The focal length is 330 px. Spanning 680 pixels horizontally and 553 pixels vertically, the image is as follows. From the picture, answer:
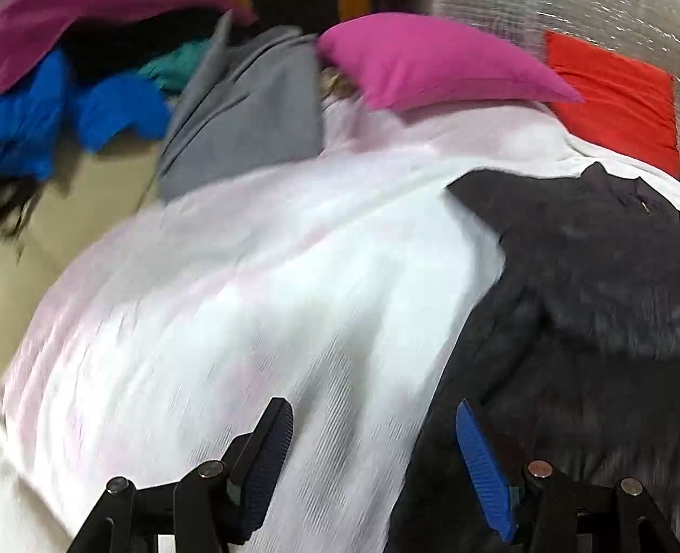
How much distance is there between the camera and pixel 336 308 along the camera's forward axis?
232 mm

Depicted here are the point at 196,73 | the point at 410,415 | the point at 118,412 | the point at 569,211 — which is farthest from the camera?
the point at 196,73

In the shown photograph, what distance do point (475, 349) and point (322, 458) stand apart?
4.06 inches

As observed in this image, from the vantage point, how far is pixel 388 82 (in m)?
0.38

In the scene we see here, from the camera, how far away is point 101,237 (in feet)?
1.22

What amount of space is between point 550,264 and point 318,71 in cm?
52.1

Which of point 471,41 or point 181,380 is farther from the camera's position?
point 471,41

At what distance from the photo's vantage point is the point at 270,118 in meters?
0.47

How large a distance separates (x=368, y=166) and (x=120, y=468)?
1.390 ft

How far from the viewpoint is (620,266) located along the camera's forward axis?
18.6cm

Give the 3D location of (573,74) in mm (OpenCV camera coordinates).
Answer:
(558, -542, 569)

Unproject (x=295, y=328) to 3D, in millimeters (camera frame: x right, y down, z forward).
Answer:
(-31, 35, 223)

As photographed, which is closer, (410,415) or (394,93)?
(410,415)

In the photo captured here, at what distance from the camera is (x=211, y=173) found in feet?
1.46

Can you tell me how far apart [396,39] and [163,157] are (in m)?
0.38

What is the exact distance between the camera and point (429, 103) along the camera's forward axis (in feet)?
1.46

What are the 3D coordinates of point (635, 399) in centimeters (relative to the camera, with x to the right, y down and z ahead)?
(18.2, 7.0, 13.4)

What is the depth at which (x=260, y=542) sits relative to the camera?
5.04 inches

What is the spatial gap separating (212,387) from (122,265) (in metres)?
0.24

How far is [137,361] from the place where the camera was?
0.23m

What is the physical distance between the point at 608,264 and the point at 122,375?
1.272 ft

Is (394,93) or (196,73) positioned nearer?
(394,93)

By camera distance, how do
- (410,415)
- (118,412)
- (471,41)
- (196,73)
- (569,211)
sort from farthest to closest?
(196,73) → (471,41) → (569,211) → (118,412) → (410,415)
